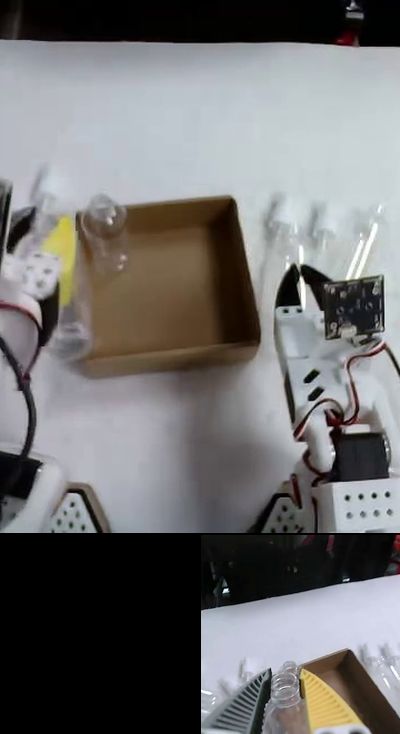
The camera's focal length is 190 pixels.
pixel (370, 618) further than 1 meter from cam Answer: No.
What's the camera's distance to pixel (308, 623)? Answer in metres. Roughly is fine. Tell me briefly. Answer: 0.48 meters.
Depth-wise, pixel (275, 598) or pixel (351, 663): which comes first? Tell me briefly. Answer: pixel (351, 663)
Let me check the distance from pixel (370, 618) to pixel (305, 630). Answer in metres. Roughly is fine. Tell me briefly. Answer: 0.16 meters or so.
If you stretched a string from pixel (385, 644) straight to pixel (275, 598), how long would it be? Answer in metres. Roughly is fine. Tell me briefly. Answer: Best guess: 0.31 meters.
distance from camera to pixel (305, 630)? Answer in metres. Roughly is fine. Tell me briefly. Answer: Pixel (305, 630) sits about 0.46 meters away.
